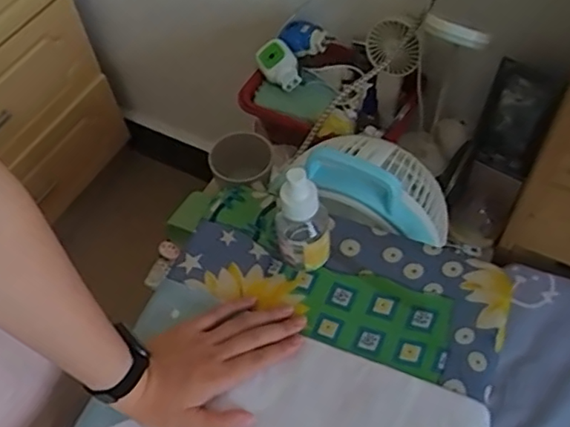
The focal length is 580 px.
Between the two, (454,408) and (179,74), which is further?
(179,74)

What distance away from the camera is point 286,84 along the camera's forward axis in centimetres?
83.4

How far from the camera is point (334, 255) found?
0.543m

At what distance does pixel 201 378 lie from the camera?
46.3cm

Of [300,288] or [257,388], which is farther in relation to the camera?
[300,288]

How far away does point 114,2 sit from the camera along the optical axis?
1129 mm

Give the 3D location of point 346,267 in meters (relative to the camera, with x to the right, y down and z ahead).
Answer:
(0.057, 0.050, 0.534)

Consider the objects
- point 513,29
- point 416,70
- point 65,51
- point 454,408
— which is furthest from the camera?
point 65,51

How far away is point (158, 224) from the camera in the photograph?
143.9cm

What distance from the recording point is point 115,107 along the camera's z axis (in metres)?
1.270

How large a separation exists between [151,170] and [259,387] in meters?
1.029

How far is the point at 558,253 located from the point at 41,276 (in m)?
0.602

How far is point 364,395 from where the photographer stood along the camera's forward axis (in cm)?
46.2

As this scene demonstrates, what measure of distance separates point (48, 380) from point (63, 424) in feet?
0.189

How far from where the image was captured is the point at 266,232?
55.8cm

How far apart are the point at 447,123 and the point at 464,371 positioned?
477 mm

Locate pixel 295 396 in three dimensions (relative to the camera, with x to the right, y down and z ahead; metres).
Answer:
(0.009, 0.149, 0.469)

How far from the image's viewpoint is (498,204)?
758 mm

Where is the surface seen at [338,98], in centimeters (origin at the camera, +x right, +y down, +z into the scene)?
(8.0, -17.2, 87.2)

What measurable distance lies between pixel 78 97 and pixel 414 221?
2.823 feet

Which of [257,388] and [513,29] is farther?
[513,29]

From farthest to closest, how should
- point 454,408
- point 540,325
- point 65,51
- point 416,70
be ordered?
point 65,51 > point 416,70 > point 540,325 > point 454,408

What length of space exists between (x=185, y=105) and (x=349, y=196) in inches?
29.33
